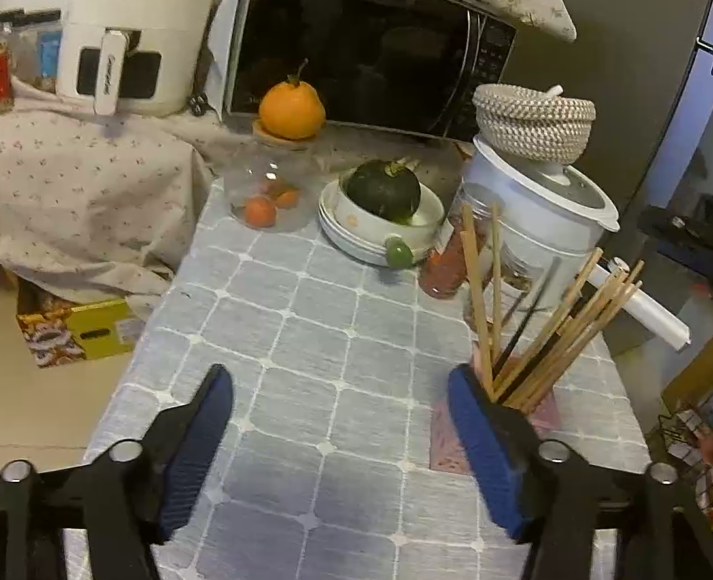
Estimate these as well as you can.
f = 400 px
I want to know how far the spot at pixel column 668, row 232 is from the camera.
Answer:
17cm
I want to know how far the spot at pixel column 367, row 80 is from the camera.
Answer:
54cm
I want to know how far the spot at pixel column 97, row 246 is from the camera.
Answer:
54cm
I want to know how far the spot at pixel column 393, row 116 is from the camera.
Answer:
60cm
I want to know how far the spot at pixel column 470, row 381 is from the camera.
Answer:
11cm
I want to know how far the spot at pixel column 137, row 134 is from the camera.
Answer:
49cm
